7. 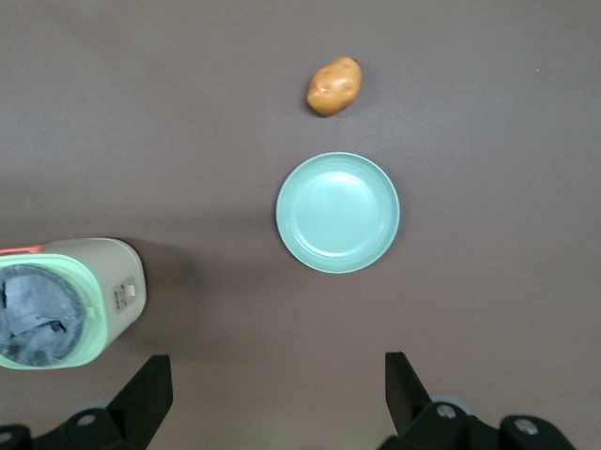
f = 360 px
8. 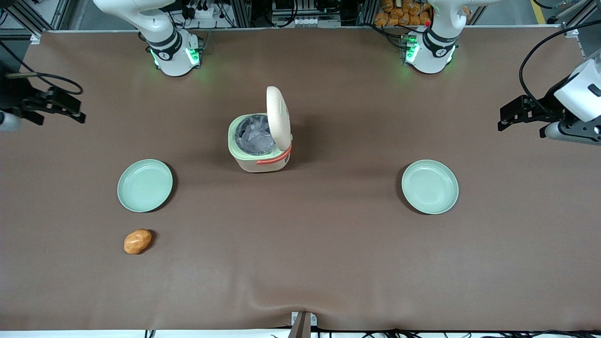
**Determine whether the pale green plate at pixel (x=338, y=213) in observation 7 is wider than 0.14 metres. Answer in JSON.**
{"result": true}

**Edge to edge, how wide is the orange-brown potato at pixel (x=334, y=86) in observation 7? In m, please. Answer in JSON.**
{"result_m": 0.093}

